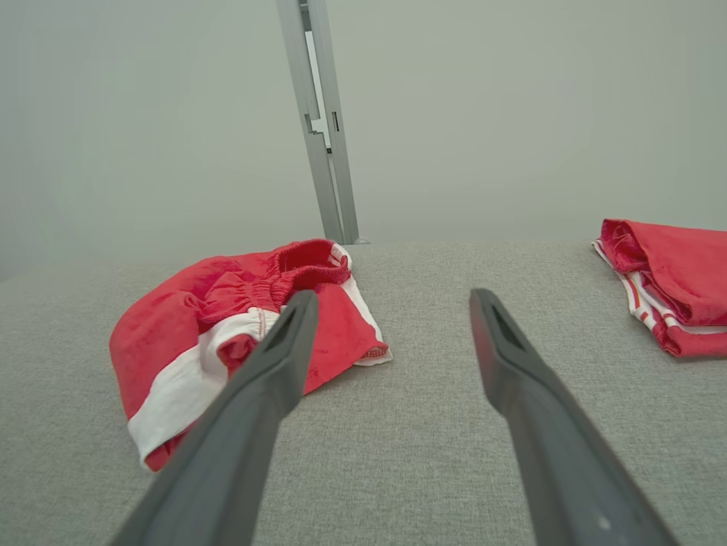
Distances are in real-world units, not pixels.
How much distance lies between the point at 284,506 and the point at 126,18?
0.85 m

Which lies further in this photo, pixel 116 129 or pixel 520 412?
pixel 116 129

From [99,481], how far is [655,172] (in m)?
0.89

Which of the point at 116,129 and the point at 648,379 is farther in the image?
the point at 116,129

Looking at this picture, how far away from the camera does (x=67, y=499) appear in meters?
0.23

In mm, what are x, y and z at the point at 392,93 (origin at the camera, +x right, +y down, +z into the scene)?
(53, -323, 678)

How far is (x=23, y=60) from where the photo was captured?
743 mm

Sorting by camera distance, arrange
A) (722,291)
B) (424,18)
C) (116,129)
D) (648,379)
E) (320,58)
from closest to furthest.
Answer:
(648,379), (722,291), (424,18), (320,58), (116,129)

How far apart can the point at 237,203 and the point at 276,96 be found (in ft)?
0.80

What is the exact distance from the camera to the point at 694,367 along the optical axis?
0.24 m

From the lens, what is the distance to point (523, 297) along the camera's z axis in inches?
13.19

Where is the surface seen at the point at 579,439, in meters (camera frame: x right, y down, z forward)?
(0.037, 0.028, 0.063)

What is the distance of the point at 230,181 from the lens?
0.81 m

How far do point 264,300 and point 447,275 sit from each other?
0.632ft

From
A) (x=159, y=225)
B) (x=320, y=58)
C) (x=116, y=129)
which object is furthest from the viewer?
(x=159, y=225)

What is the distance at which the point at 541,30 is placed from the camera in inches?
23.51

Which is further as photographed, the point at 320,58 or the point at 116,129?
the point at 116,129

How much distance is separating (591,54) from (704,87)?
208 millimetres

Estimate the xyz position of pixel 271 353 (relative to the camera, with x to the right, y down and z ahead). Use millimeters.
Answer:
(-21, 18, 86)

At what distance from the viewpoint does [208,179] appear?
81.3 centimetres

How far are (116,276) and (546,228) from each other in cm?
74.1

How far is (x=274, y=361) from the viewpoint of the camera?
0.277ft

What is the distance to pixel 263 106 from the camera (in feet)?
2.37
